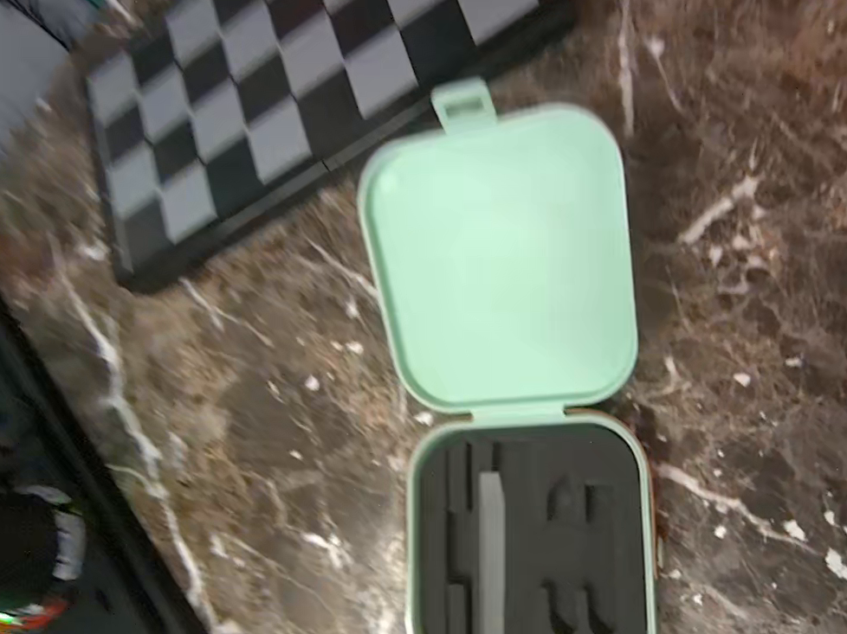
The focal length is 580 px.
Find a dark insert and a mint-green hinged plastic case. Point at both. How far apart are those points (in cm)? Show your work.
Dark insert: pixel (569, 469), depth ≈ 24.9 cm
Mint-green hinged plastic case: pixel (494, 213), depth ≈ 22.1 cm
Difference in the image plane ≈ 9.9 cm
Depth difference = 24.9 − 22.1 = 2.8 cm
Distance = √(difference in the image plane² + depth difference²) = √(9.9² + 2.8²) = 10.3 cm
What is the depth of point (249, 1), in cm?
32.2
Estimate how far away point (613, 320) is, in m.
0.22
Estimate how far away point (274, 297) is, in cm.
32.8
